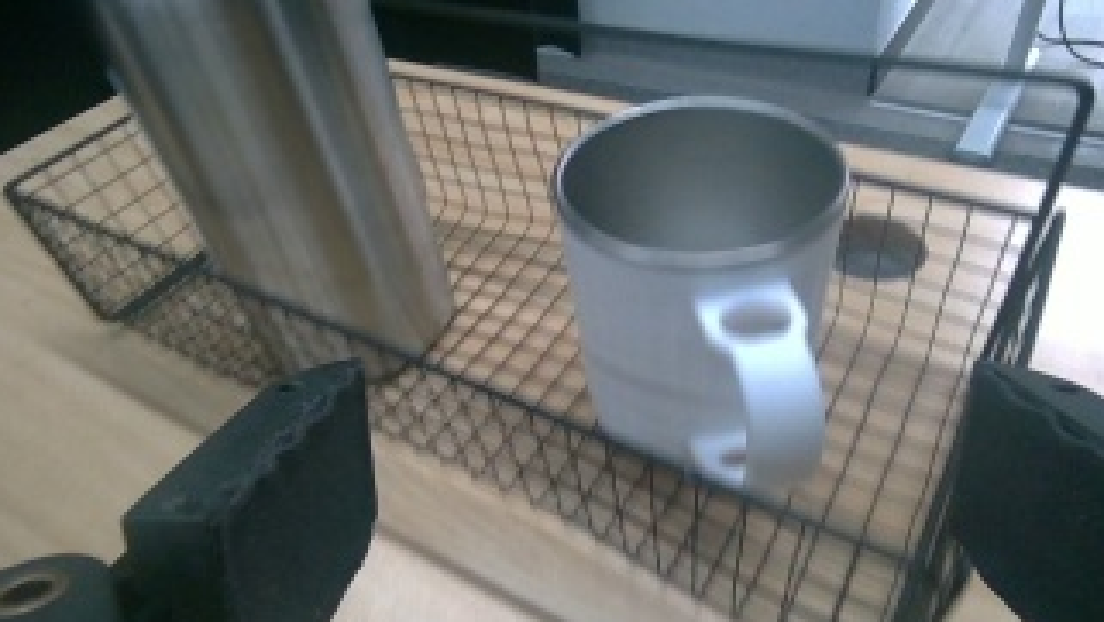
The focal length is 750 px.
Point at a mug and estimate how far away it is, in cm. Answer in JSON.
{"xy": [696, 269], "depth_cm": 18.9}
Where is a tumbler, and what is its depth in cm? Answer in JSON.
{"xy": [283, 152], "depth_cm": 24.6}
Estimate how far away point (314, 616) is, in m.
0.08
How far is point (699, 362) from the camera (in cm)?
20.7
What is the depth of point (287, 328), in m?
0.29
